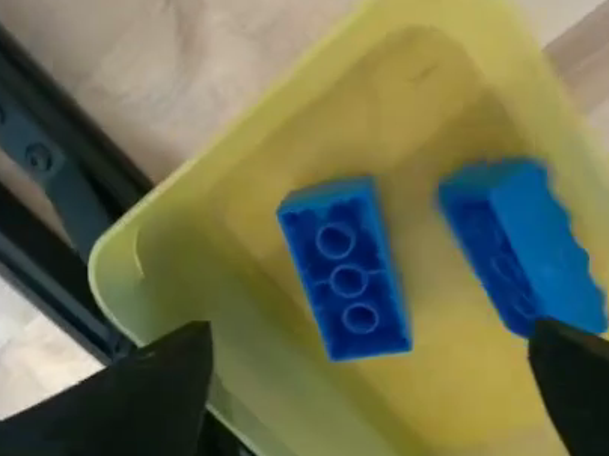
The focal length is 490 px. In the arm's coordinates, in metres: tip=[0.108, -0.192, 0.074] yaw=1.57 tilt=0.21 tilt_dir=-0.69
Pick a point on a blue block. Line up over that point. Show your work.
Blue block: at (329, 217)
Where the gripper would land: (377, 232)
Gap right in the picture ≈ -0.015 m
Gap up in the picture ≈ 0.005 m
Picture right, in the arm's axes = (cos(yaw), sin(yaw)) = (cos(1.57), sin(1.57)) = (0.001, 1.000)
Picture up, in the arm's axes = (-sin(yaw), cos(yaw)) = (-1.000, 0.001)
Move = gap right · picture right + gap up · picture up = -0.015 · (0.001, 1.000) + 0.005 · (-1.000, 0.001) = (-0.005, -0.015) m
New position = tip + move = (0.108, -0.192) + (-0.005, -0.015) = (0.103, -0.207) m
Length of the move = √((-0.005)² + (-0.015)²) = 0.016 m
Lined up to begin with (within 0.02 m)? 0.016 < 0.02, so yes
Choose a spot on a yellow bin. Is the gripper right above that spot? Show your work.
Yellow bin: at (410, 440)
Where the gripper would land: (377, 232)
Gap right in the picture ≈ 0.022 m
Gap up in the picture ≈ -0.126 m
Picture right, in the arm's axes = (cos(yaw), sin(yaw)) = (cos(1.57), sin(1.57)) = (0.001, 1.000)
Picture up, in the arm's axes = (-sin(yaw), cos(yaw)) = (-1.000, 0.001)
Move = gap right · picture right + gap up · picture up = 0.022 · (0.001, 1.000) + (-0.126) · (-1.000, 0.001) = (0.126, 0.022) m
New position = tip + move = (0.108, -0.192) + (0.126, 0.022) = (0.234, -0.170) m
Length of the move = √(0.126² + 0.022²) = 0.128 m
Lined up (within 0.02 m)? 0.128 ≥ 0.02, so no
